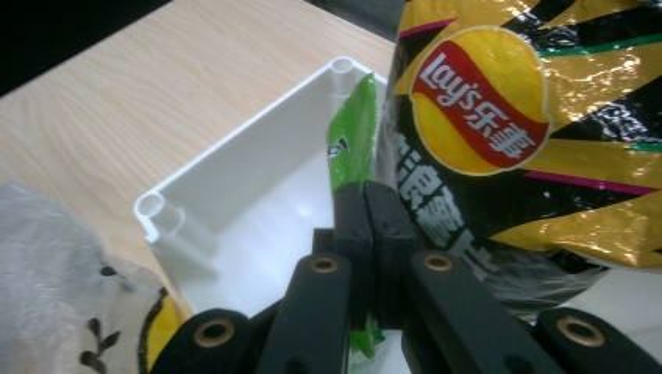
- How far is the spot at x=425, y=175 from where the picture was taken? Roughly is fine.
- 16cm
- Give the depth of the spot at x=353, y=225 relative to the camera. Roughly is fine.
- 9cm
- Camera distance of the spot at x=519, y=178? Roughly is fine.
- 12cm
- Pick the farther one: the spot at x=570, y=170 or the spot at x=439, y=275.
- the spot at x=570, y=170
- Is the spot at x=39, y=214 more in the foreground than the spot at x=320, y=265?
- nope
